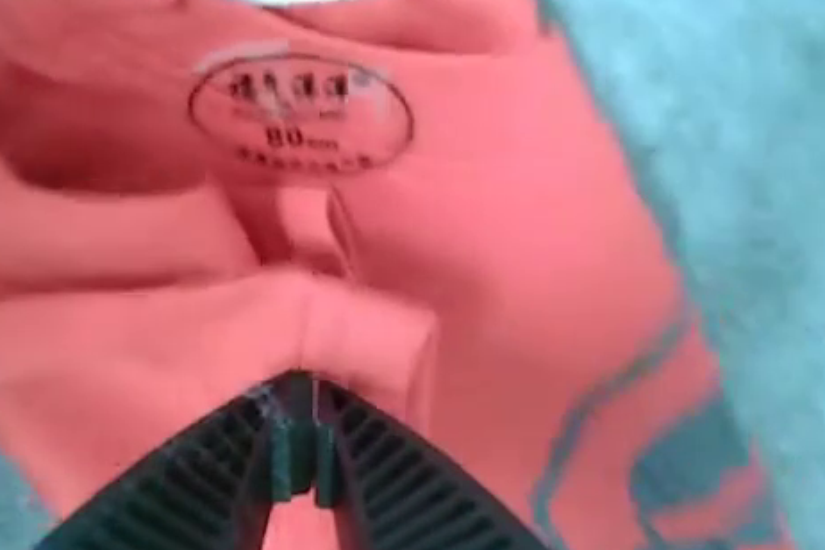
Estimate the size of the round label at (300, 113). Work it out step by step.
Physical size ≈ 3.3 cm
Endpoints: (190, 113), (409, 113)
Size in the image = 409 − 190 = 219 px
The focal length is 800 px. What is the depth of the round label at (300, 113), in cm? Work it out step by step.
Depth = focal length × physical size ÷ size in the image = 800 × 3.3 ÷ 219 = 12.1 cm
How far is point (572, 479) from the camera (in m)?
0.15
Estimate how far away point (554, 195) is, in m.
0.13
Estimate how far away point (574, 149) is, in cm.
12.7
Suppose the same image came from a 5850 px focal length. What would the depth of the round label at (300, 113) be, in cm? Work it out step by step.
Depth = focal length × physical size ÷ size in the image = 5850 × 3.3 ÷ 219 = 88.2 cm
